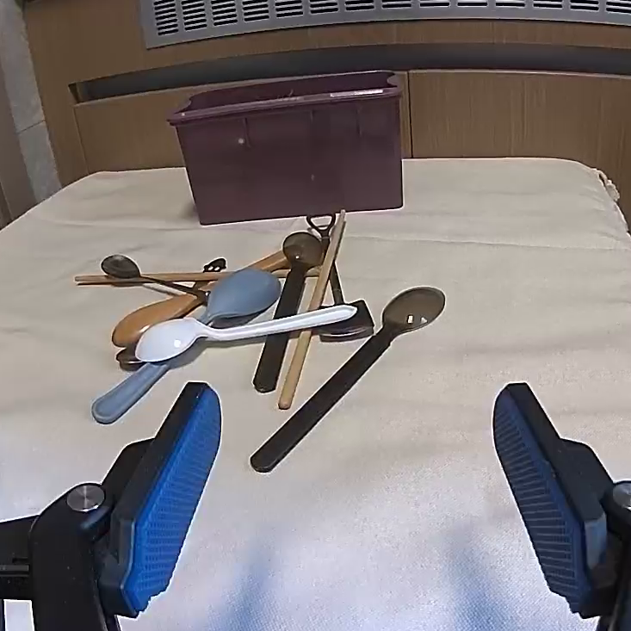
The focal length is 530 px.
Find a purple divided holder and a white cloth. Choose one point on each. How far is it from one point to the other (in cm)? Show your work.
Purple divided holder: pixel (312, 143), depth ≈ 41.4 cm
White cloth: pixel (360, 598), depth ≈ 16.3 cm
Difference across the image ≈ 21.4 cm
Depth difference = 41.4 - 16.3 = 25.1 cm
Straight-line distance = √(difference across the image² + depth difference²) = √(21.4² + 25.1²) = 33.0 cm
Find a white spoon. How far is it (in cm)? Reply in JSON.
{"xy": [169, 337], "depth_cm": 28.5}
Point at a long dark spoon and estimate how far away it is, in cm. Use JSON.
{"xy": [417, 306], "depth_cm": 31.9}
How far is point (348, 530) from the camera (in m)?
0.190
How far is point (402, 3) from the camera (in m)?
0.480
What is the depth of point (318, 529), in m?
0.191
